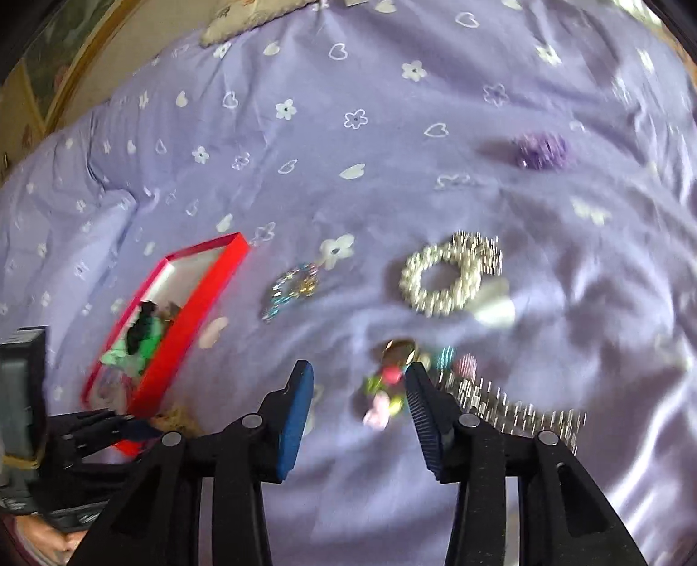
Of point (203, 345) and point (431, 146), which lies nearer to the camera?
Point (203, 345)

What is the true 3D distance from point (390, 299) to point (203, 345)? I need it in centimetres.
18.3 cm

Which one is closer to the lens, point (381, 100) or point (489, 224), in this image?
Point (489, 224)

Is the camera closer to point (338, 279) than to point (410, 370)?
No

